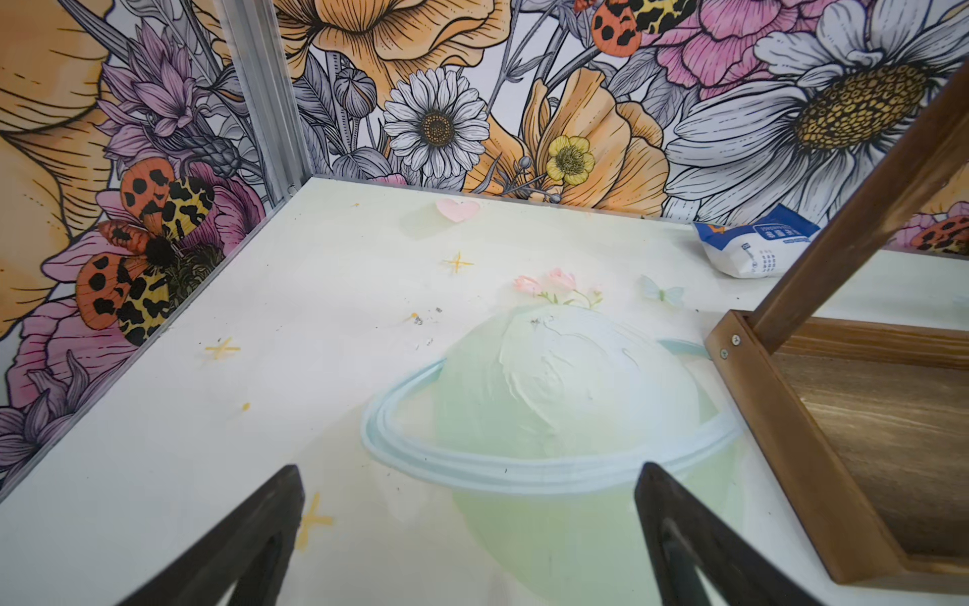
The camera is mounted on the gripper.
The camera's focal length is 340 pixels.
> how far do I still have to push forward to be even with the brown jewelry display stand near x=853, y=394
0.129 m ahead.
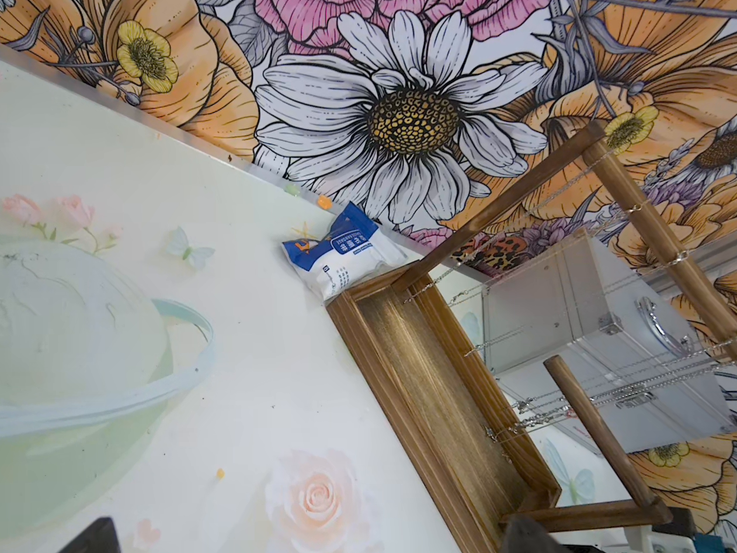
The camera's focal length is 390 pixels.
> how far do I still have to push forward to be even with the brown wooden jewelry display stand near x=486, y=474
0.261 m ahead.
